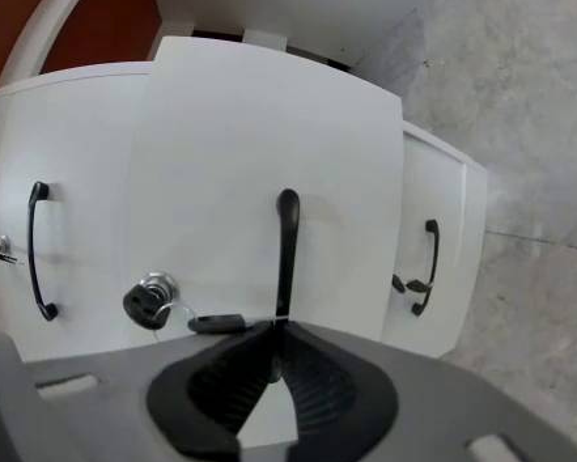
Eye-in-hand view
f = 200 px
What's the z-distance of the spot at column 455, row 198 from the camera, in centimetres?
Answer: The camera is 23.0 centimetres from the spot at column 455, row 198.
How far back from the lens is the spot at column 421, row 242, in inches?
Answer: The spot at column 421, row 242 sits about 8.3 inches away.
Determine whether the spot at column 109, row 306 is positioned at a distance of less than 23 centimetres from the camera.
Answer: Yes
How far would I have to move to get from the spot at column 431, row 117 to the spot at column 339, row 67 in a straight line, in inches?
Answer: It comes to 22.0 inches.
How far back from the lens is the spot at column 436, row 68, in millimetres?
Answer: Roughly 325 millimetres from the viewpoint.
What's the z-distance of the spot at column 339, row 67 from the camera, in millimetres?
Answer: Estimated at 691 millimetres.
